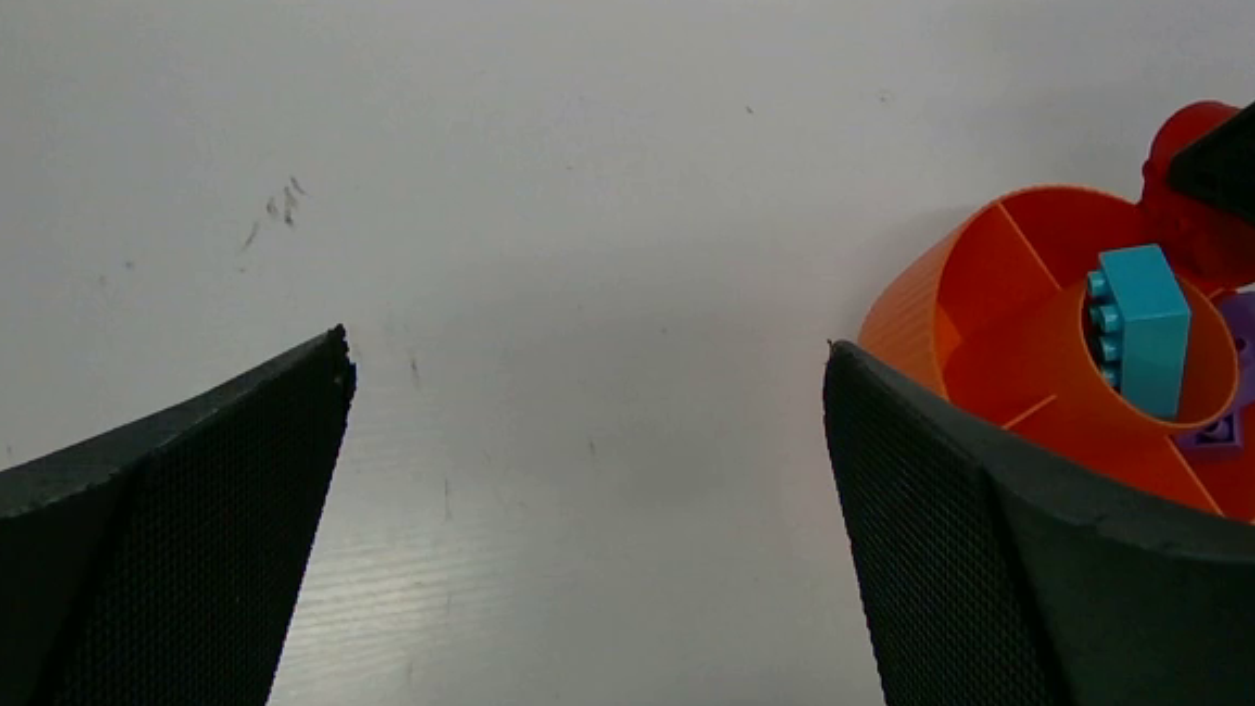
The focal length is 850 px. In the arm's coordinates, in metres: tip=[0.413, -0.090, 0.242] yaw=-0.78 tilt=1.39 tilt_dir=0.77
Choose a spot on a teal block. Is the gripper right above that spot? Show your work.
Teal block: pixel (1136, 307)
Spot straight below the gripper: (529, 566)
Error right in the picture ≈ 0.187 m
Error up in the picture ≈ 0.063 m
Picture right, in the arm's axes = (cos(yaw), sin(yaw)) = (cos(-0.78), sin(-0.78)) = (0.711, -0.703)
Picture up, in the arm's axes = (-sin(yaw), cos(yaw)) = (0.703, 0.711)
Move = error right × picture right + error up × picture up = 0.187 × (0.711, -0.703) + 0.063 × (0.703, 0.711) = (0.177, -0.087) m
New position = tip + move = (0.413, -0.090) + (0.177, -0.087) = (0.590, -0.177) m
Distance to move = √(0.177² + (-0.087)²) = 0.197 m
Lined up (within 0.02 m)? 0.197 ≥ 0.02, so no
